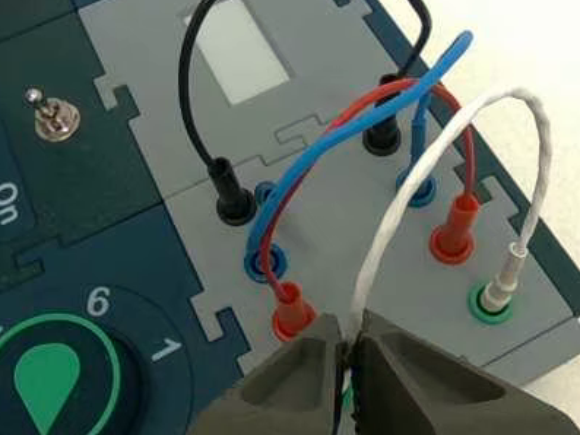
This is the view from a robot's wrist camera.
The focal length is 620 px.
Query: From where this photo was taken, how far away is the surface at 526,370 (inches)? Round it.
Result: 7
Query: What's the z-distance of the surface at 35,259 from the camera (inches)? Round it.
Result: 8
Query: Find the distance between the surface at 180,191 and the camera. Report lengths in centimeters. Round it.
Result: 22
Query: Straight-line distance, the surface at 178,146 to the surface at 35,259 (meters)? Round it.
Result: 0.06
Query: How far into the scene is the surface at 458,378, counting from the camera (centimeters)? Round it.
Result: 10
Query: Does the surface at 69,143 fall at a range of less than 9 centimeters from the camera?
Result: Nope
